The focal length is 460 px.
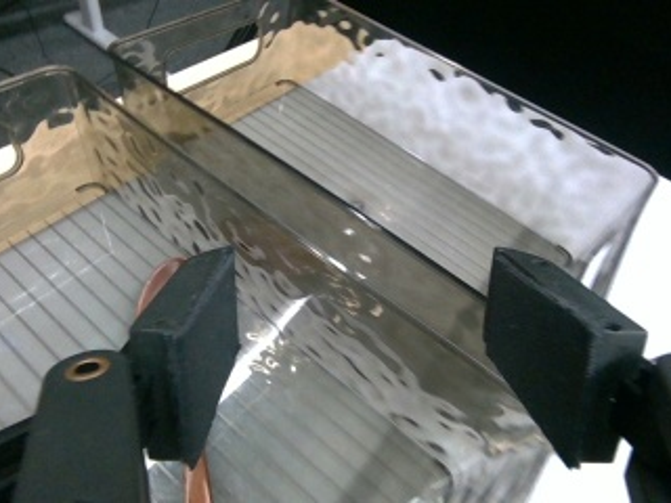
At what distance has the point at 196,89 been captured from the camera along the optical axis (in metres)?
0.294

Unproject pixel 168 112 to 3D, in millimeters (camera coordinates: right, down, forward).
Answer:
(-83, -69, 222)

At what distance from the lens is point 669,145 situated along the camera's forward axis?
2.133 feet

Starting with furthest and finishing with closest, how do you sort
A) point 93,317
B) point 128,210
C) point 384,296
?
point 128,210
point 93,317
point 384,296

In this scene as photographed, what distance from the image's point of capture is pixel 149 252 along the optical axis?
243 millimetres

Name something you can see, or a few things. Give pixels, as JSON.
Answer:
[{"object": "copper-coloured utensil", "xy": [156, 286]}]

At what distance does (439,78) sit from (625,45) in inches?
20.24

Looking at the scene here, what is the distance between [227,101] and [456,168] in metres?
0.169

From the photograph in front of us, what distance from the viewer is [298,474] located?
0.626 feet

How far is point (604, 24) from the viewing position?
2.117 feet

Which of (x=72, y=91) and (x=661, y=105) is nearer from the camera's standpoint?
(x=72, y=91)

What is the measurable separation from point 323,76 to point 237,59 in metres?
0.069

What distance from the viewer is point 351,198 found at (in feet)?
0.985

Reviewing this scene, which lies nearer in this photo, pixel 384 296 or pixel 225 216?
pixel 384 296

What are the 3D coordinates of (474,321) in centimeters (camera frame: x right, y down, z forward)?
(5.2, 2.6, 17.1)

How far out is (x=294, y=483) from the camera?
0.618 ft

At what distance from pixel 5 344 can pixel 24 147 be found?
0.318 ft

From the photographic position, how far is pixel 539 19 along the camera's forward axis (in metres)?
0.702
